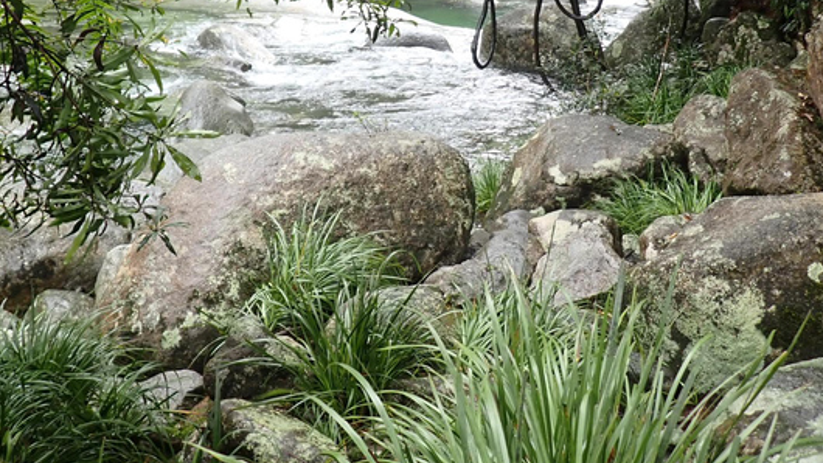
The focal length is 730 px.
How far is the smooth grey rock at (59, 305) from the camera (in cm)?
441.6
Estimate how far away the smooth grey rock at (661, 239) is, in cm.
403.9
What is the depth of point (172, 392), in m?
3.090
